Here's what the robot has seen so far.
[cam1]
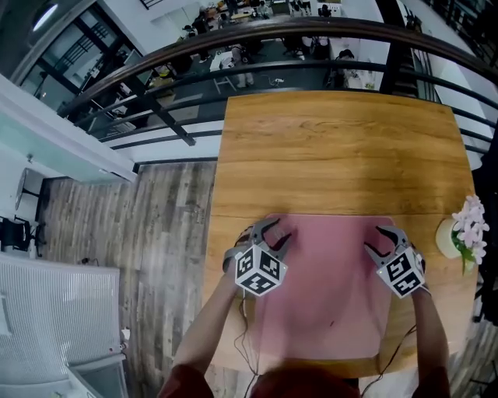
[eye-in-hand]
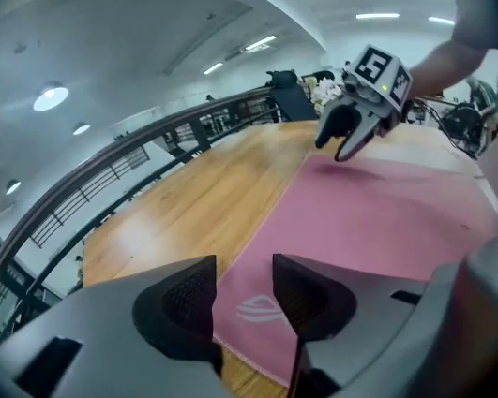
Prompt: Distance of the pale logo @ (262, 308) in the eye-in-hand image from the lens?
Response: 0.128 m

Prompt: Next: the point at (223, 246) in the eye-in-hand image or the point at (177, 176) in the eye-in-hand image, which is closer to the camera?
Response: the point at (223, 246) in the eye-in-hand image

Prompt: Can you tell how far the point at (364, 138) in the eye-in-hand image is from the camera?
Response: 0.177 m

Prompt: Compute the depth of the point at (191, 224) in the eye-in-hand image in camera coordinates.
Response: 0.253 m

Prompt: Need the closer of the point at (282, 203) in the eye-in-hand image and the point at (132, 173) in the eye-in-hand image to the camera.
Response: the point at (282, 203) in the eye-in-hand image

